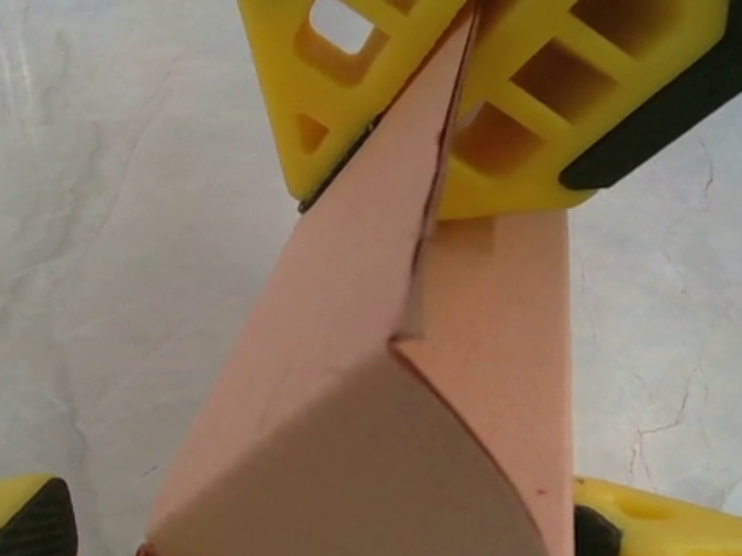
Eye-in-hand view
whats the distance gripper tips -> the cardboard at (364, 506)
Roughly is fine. The fingertips are 40 millimetres from the cardboard at (364, 506).
